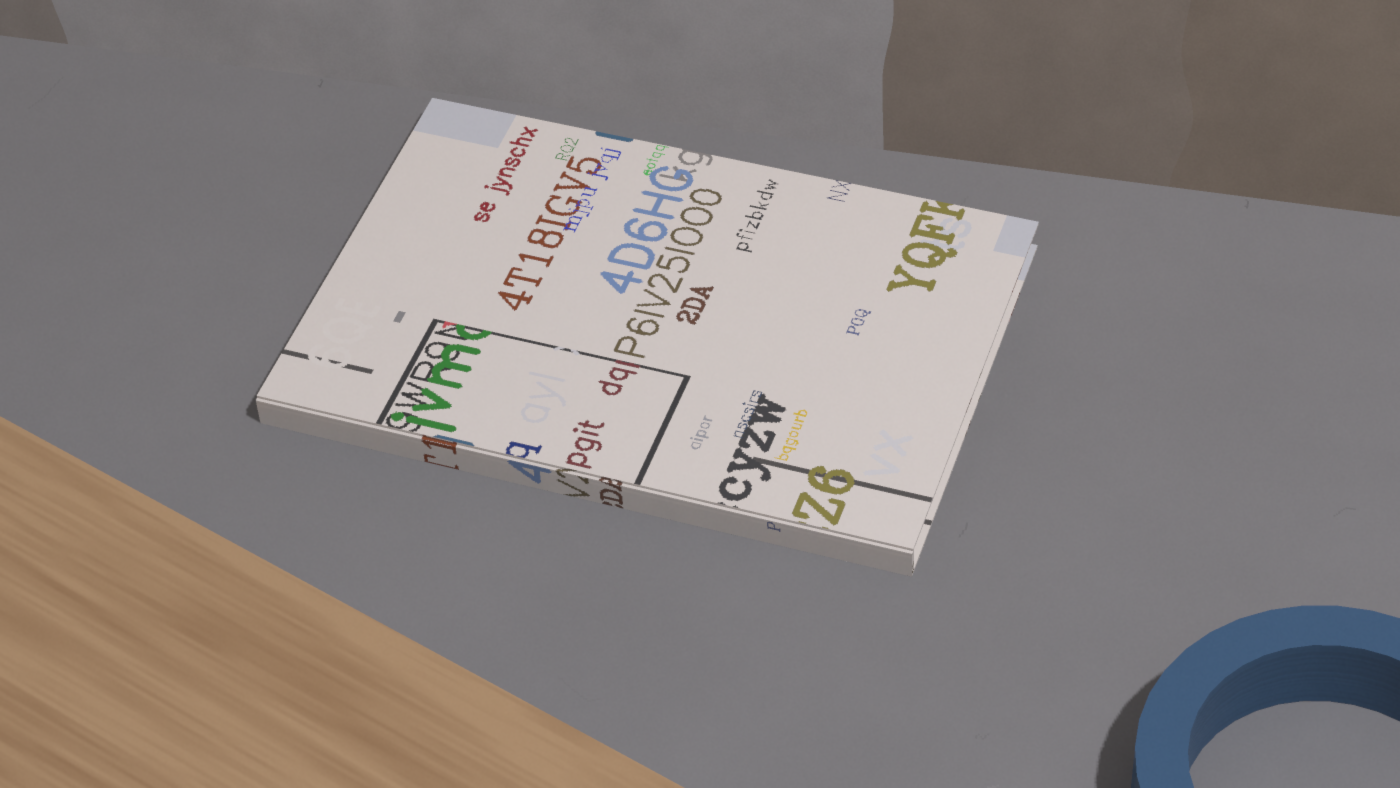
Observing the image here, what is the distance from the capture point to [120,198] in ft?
3.25

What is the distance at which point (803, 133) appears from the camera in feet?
4.22

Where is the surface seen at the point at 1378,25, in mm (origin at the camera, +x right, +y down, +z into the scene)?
(254, -138, 1179)

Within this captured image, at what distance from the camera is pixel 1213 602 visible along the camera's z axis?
863 mm

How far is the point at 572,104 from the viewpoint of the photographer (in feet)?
4.28

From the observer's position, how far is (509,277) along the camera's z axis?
944 mm

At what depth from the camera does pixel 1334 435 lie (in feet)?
2.96

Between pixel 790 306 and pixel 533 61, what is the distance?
1.279ft

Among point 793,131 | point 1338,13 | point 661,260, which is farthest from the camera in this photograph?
point 793,131

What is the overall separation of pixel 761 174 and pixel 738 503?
0.440 ft

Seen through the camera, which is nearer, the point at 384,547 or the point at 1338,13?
the point at 384,547

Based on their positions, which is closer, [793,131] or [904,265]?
[904,265]

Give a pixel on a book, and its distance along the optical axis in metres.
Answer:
(660, 332), 0.926 metres

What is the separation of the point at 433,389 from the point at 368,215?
0.08 m

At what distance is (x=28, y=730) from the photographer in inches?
33.41

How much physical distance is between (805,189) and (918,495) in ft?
0.42

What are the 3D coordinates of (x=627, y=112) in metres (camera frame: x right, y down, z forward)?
(-0.030, -0.116, 1.301)

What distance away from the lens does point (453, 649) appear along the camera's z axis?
0.86 m
